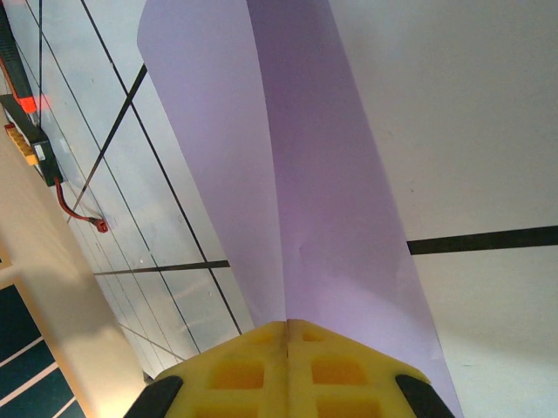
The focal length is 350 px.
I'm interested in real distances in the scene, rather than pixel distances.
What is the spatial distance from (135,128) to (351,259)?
0.149 m

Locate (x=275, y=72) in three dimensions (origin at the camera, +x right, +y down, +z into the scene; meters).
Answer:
(-0.001, -0.041, 0.099)

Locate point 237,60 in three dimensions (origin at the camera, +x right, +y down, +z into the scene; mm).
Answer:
(-13, -49, 109)

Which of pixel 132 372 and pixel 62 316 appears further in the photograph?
pixel 132 372

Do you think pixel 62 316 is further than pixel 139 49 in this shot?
Yes

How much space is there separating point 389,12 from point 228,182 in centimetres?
8.9

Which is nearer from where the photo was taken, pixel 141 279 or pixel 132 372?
pixel 141 279

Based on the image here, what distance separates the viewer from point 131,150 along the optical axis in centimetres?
21.4

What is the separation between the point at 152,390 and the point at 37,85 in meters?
0.389

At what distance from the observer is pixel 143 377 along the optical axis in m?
0.686

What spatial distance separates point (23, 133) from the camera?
1.377 ft

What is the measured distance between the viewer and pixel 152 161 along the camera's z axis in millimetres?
196

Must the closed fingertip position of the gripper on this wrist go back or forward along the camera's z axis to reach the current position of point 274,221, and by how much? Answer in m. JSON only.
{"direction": "forward", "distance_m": 0.036}

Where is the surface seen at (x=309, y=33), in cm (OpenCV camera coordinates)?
(0.8, -4.5, 8.6)

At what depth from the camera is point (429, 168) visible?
0.077 m

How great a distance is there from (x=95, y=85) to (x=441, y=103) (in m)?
0.216

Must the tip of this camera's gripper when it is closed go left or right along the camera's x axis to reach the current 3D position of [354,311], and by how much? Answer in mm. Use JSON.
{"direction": "right", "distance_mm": 23}

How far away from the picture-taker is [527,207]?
2.57 inches

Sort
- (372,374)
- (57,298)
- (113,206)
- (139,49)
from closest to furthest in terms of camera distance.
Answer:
(372,374)
(139,49)
(113,206)
(57,298)

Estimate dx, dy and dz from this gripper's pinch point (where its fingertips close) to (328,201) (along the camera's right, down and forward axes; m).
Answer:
(0.013, -0.038, 0.011)

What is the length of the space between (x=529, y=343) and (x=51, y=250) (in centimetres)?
73.4

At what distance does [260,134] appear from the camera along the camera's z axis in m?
0.116

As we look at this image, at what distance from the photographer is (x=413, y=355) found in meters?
0.103

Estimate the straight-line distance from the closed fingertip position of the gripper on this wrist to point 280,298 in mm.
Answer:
56

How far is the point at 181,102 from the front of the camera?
0.145m

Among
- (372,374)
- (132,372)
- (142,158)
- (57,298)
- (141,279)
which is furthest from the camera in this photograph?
(132,372)

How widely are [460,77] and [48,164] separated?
48.3 cm
